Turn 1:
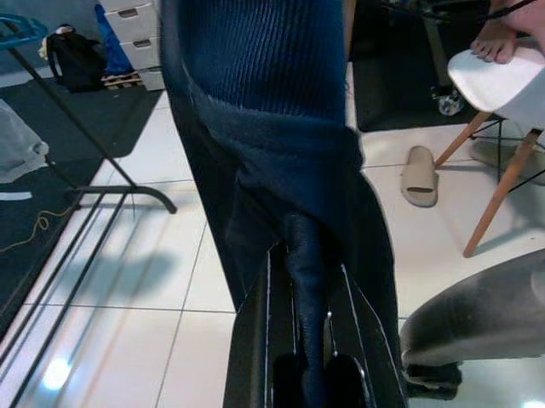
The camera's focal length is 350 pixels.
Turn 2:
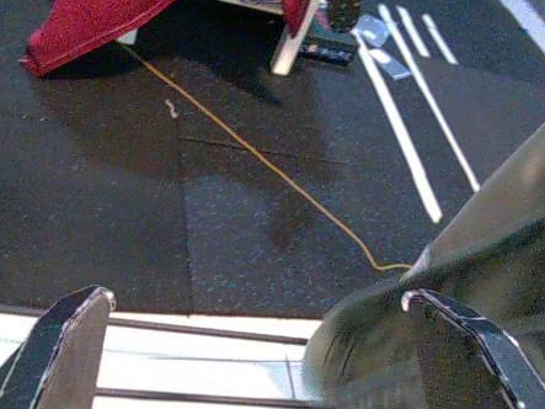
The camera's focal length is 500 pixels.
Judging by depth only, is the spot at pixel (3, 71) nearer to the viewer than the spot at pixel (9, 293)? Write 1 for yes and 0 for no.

0

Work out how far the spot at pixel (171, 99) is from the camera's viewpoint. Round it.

112 centimetres

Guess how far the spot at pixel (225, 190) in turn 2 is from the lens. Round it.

99 centimetres

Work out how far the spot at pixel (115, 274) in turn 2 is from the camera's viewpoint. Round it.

79 centimetres

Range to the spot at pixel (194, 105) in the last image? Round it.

114 centimetres

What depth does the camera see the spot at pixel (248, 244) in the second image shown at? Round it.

92 centimetres

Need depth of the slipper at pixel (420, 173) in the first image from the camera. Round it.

108 centimetres

